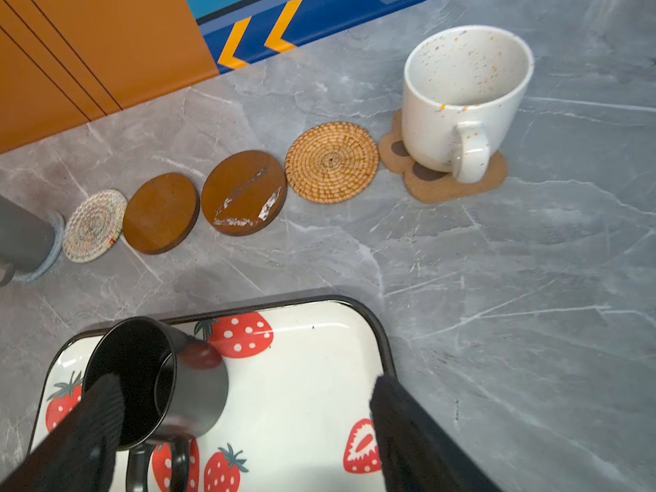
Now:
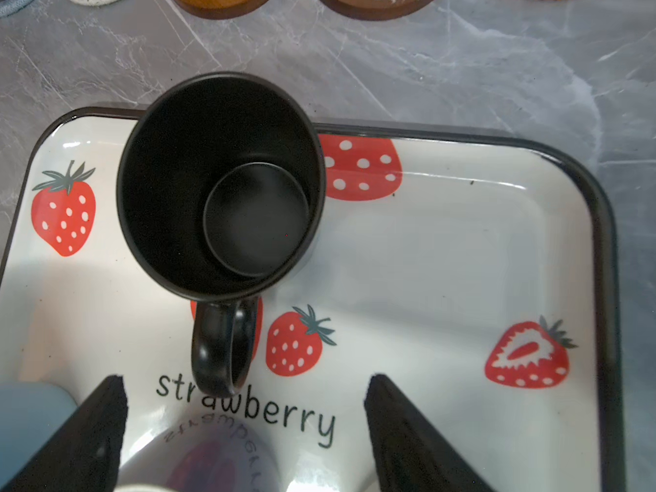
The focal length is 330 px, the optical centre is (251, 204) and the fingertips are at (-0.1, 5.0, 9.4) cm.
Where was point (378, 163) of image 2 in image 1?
[257, 327]
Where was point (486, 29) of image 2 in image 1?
[308, 226]
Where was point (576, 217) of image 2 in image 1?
[370, 338]
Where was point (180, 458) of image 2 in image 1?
out of view
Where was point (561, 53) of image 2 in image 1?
[350, 231]
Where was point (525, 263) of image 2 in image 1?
[353, 376]
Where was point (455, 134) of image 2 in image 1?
[292, 300]
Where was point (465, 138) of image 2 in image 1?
[298, 301]
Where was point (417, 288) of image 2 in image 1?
[293, 411]
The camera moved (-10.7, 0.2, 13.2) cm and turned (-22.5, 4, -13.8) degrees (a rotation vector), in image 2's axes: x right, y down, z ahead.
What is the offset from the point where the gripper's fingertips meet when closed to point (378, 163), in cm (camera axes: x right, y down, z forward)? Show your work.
In image 1: (257, 327)
Lens distortion: small
Without the rotation = (257, 327) rotated by (22.5, -4, 13.8) degrees = (222, 189)
Shift in x = 222 - 378 = -156 px
Pixels from centre = 222 - 251 = -29 px
Depth = (focal length · move right - pixels from centre · move ahead) / shift = (330 · (-10.7) - (-29) · 13.2) / (-156) = (-3531 - (-382.8)) / (-156) = -3148.2 / (-156) = 20.2 cm
Right of the camera = (x - centre x) · depth / focal length = (378 - 251) · 20.2 / 330 = 7.8 cm
Down from the camera = (y - centre y) · depth / focal length = (163 - 204) · 20.2 / 330 = -2.5 cm
From the fingertips = (right, down, depth) - fingertips = (7.8, -2.5, 20.2) - (-0.1, 5.0, 9.4) = (7.9, -7.5, 10.8) cm
If I closed now, would that point be between the fingertips? no
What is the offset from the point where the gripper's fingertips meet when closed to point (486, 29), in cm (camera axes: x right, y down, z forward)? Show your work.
In image 1: (308, 226)
Lens distortion: small
Without the rotation = (308, 226) rotated by (22.5, -4, 13.8) degrees = (295, 105)
Shift in x = 295 - 486 = -191 px
Pixels from centre = 295 - 251 = 44 px
Depth = (focal length · move right - pixels from centre · move ahead) / shift = (330 · (-10.7) - 44 · 13.2) / (-191) = (-3531 - 580.8) / (-191) = -4111.8 / (-191) = 21.5 cm
Right of the camera ≈ 15.4 cm
Down from the camera ≈ -10.7 cm
From the fingertips = (right, down, depth) - fingertips = (15.4, -10.7, 21.5) - (-0.1, 5.0, 9.4) = (15.5, -15.7, 12.1) cm
If I closed now, would that point be between the fingertips? no
